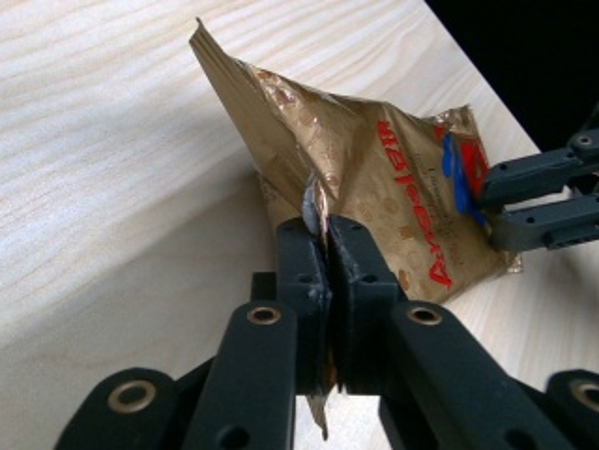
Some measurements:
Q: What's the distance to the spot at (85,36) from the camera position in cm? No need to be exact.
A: 13
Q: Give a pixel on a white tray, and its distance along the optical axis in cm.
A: white tray not visible
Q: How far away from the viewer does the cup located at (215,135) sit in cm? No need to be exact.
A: not in this picture
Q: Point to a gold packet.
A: (373,177)
